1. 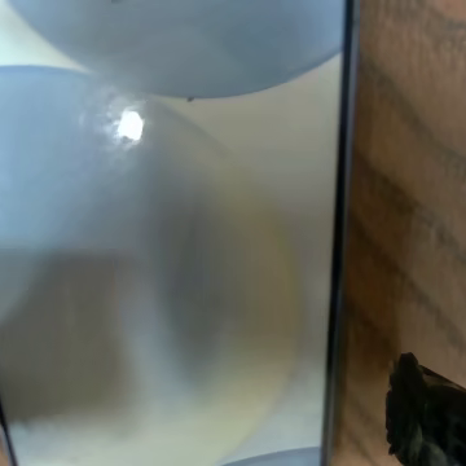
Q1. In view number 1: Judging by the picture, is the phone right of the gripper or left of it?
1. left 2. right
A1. 1

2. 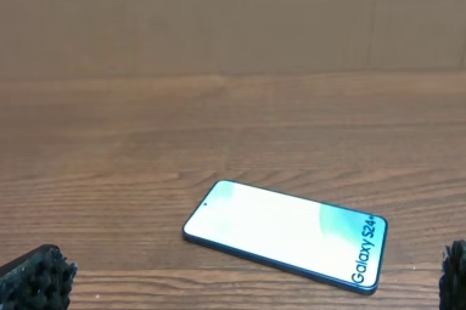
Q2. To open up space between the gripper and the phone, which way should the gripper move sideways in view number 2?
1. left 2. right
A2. 1

